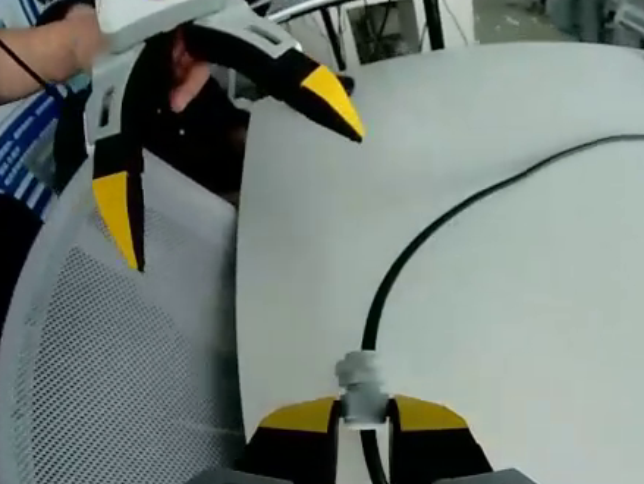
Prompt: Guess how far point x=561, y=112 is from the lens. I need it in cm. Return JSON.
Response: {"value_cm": 28.2}

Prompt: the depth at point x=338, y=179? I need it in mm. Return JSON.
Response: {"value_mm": 310}

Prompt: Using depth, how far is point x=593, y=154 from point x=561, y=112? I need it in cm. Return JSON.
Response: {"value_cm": 8.6}

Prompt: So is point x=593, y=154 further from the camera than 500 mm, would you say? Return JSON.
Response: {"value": false}

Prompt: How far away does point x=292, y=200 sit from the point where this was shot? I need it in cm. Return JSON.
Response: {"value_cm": 31.3}

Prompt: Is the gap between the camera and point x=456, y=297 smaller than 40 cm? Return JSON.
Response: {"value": true}

